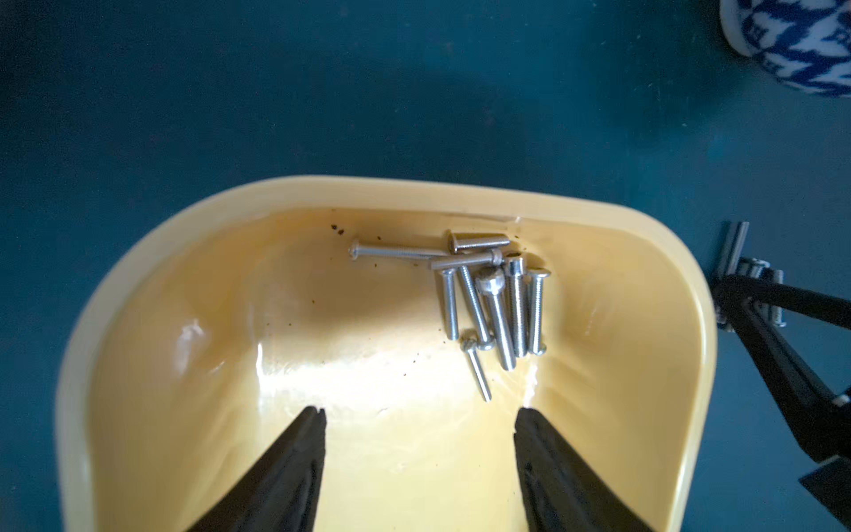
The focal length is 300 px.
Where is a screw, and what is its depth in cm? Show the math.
Location: (536, 274)
Edges: (538, 268), (538, 355)
Size in pixels = 355 - 268 = 87 px
Actual size ≈ 4.0 cm
Distance = focal length × actual size / size in pixels = 300 × 4.0 / 87 = 13.8 cm
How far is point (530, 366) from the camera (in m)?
0.149
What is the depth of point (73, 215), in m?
0.102
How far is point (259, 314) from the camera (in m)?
0.118
